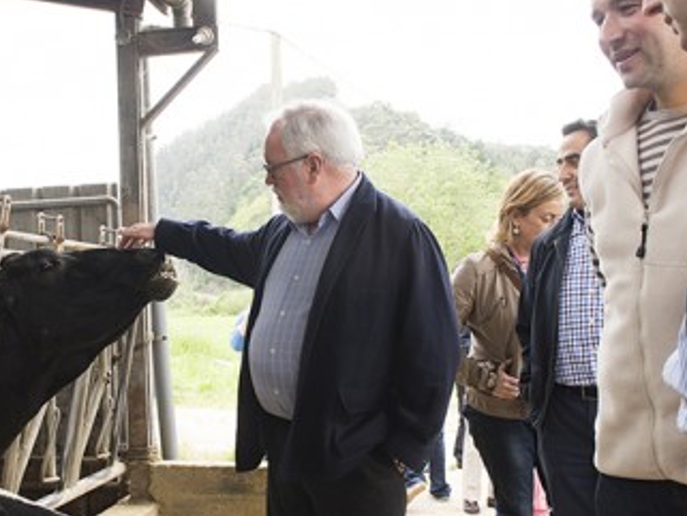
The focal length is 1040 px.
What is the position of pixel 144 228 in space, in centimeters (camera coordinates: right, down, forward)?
(-86, -13, 442)

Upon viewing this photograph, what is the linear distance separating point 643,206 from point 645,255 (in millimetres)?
204

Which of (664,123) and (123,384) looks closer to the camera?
(664,123)

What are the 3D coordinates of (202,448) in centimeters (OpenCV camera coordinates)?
(-199, 267, 1457)

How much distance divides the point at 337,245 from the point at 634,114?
3.37 ft

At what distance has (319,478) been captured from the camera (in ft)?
10.1

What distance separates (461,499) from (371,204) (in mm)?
4840

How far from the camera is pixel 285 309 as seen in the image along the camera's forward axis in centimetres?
326

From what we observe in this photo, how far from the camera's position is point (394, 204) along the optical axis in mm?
3298

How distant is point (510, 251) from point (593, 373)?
1.44 meters

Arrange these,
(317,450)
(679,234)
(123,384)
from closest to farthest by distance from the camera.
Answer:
(679,234) < (317,450) < (123,384)

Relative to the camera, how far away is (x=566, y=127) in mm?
4587

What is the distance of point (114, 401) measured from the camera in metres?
5.59

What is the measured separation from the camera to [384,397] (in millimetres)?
3151

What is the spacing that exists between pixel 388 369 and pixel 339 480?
359 mm

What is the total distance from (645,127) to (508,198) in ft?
7.28

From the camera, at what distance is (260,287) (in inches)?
139

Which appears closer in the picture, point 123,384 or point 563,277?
point 563,277

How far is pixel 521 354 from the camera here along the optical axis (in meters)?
4.40

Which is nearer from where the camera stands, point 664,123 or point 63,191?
point 664,123

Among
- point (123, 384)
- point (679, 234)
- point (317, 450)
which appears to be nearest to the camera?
point (679, 234)

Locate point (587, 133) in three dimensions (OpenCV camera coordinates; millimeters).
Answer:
(1040, -533, 4508)

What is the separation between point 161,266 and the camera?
14.1 ft
